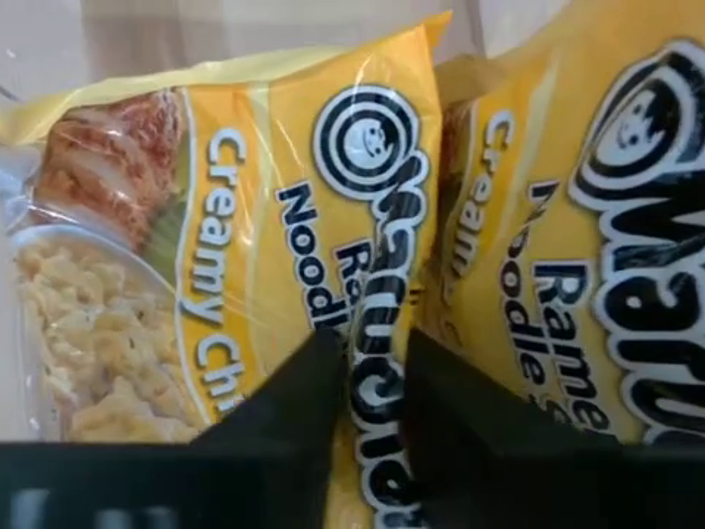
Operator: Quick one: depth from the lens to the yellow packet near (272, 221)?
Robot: It's 9.8 cm away.
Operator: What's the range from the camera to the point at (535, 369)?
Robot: Approximately 8.4 cm.
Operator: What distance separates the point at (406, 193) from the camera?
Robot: 9.2 cm from the camera.
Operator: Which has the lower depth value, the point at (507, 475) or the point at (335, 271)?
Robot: The point at (507, 475) is closer.
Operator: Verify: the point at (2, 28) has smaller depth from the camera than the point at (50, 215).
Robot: no
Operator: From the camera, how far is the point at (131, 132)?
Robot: 9.9 cm from the camera.
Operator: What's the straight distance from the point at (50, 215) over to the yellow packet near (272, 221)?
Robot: It's about 5.1 cm.
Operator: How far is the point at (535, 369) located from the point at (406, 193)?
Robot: I get 3.9 cm.
